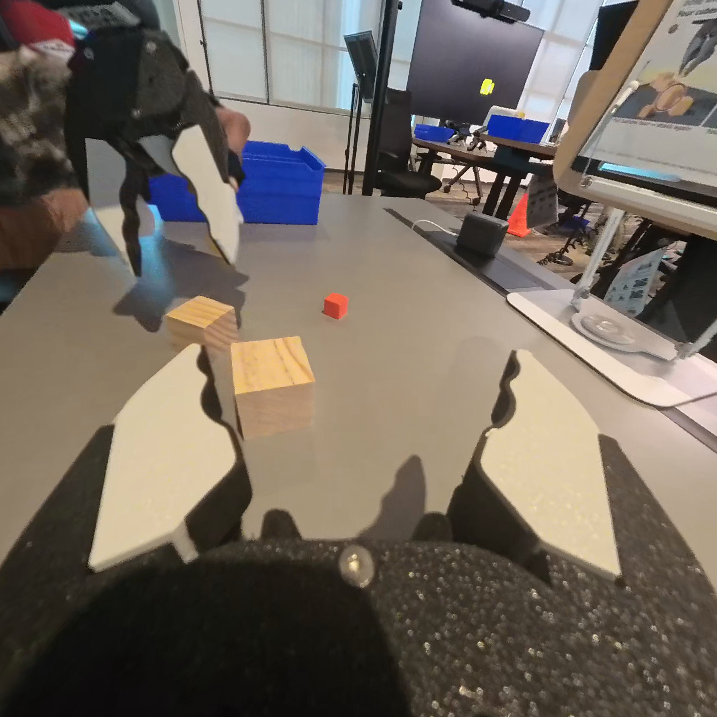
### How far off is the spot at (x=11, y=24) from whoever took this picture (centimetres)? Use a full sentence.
From where the picture was taken, the spot at (x=11, y=24) is about 49.1 cm away.

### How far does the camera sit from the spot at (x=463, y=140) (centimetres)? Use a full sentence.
The spot at (x=463, y=140) appears at a camera distance of 262.3 cm.

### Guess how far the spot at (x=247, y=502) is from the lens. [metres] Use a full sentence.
The spot at (x=247, y=502) has a depth from the camera of 0.075 m.

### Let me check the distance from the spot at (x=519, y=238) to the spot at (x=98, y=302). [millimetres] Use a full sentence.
In the real scene, the spot at (x=519, y=238) and the spot at (x=98, y=302) are separated by 3934 mm, point to point.

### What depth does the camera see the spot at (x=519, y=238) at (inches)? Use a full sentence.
From the viewpoint of this photo, the spot at (x=519, y=238) is 133.5 in away.

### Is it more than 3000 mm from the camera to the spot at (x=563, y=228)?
yes

